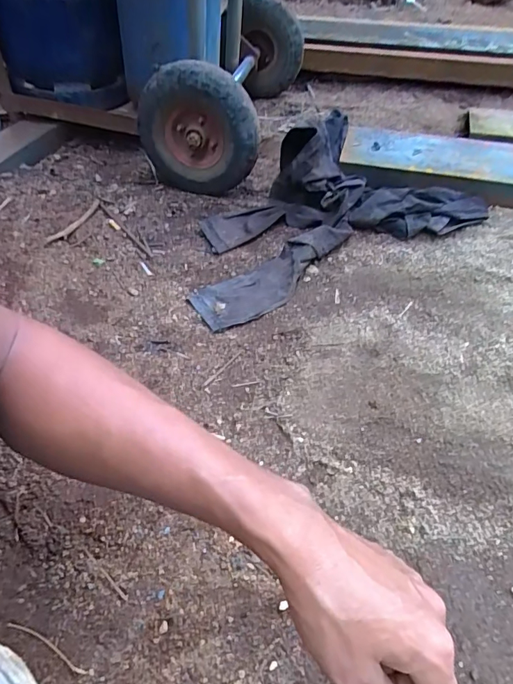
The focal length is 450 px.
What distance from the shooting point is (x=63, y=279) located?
2.392 feet

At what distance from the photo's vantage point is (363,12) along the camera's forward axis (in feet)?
6.710

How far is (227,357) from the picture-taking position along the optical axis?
652mm

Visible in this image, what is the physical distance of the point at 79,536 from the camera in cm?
46.9

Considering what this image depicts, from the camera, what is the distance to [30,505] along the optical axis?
486mm

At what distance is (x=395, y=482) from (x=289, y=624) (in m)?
0.185

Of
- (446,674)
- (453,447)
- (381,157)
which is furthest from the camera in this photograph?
(381,157)

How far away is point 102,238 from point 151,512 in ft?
1.733

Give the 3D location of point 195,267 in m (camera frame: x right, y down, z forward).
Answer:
(-0.108, -0.131, 0.799)

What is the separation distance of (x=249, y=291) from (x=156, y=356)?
0.658ft

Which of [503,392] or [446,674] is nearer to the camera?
[446,674]

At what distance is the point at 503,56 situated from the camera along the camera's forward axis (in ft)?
4.424

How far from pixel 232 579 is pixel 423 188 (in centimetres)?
76.3

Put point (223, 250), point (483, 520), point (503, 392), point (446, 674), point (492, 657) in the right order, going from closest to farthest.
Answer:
1. point (446, 674)
2. point (492, 657)
3. point (483, 520)
4. point (503, 392)
5. point (223, 250)

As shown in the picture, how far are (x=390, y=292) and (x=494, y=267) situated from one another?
19.7 centimetres

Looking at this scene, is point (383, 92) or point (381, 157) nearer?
point (381, 157)

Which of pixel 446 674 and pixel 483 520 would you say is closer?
pixel 446 674

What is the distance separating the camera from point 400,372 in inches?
24.36

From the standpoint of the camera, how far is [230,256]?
823mm

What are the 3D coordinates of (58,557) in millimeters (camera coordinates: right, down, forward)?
(-201, 218, 457)

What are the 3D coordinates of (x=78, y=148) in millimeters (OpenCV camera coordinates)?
(-422, -458, 1067)

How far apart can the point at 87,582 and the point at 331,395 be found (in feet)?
1.143

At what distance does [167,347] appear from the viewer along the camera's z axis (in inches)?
26.28
